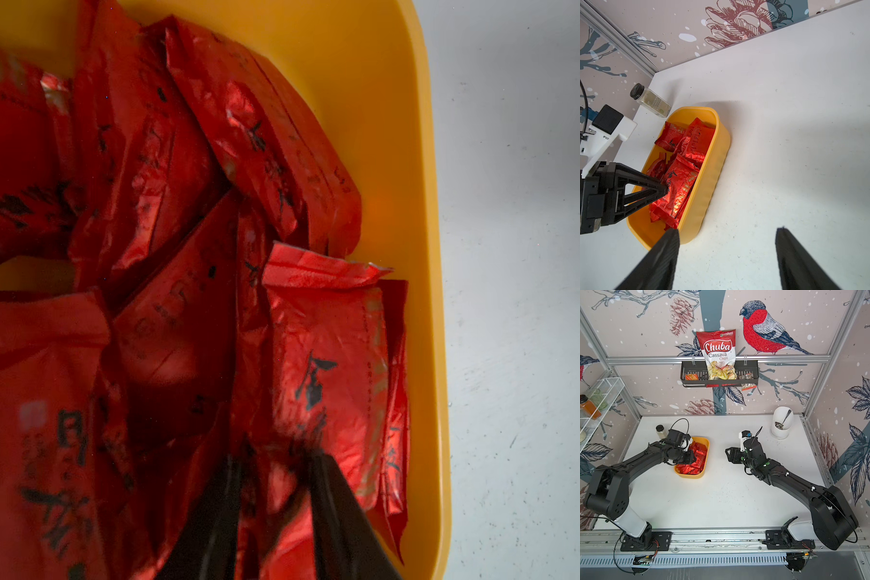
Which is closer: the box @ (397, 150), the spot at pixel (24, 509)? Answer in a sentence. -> Pretty sure it's the spot at pixel (24, 509).
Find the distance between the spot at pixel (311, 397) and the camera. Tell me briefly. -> 8.7 centimetres, roughly.
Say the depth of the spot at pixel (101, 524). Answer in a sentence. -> It's about 8.0 centimetres away.
